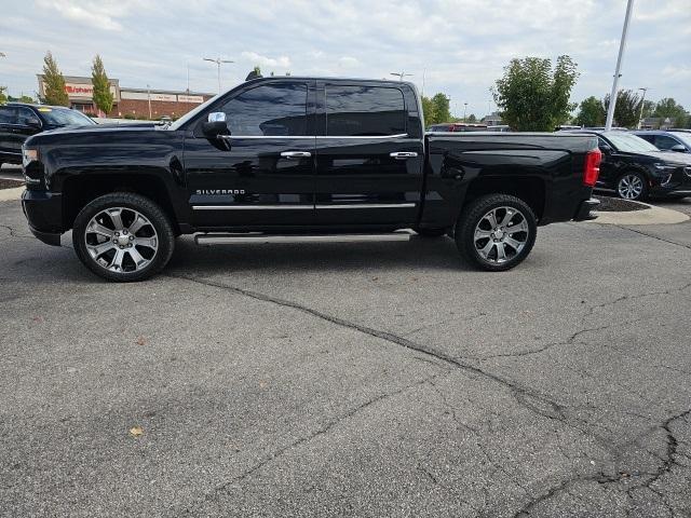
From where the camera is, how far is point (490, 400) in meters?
3.12

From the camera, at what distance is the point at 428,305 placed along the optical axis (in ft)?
15.5

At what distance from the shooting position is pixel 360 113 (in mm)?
5355

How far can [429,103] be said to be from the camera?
51.2 meters

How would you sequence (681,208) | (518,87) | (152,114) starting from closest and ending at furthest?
1. (681,208)
2. (518,87)
3. (152,114)

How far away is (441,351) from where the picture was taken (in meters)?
3.77

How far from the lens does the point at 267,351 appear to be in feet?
12.2

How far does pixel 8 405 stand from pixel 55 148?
9.09 feet

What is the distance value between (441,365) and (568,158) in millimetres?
3323

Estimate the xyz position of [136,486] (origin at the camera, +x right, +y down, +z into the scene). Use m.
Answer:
(-0.94, 1.02, 2.36)

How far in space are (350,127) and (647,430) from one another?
3.70 m

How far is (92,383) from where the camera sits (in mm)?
3223

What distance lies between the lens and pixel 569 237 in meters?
7.96

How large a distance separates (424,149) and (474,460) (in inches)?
140

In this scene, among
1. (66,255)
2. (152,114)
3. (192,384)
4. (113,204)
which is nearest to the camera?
(192,384)

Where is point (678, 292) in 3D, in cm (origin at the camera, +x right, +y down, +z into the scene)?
(340, 35, 536)

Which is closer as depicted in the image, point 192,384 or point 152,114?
point 192,384

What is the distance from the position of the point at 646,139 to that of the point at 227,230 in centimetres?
1375

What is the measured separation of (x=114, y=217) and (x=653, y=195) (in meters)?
11.6

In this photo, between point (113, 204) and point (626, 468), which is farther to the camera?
point (113, 204)

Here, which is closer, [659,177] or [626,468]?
[626,468]

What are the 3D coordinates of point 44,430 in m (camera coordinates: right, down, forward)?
(-1.57, 0.89, 2.74)

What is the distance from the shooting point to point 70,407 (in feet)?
9.71
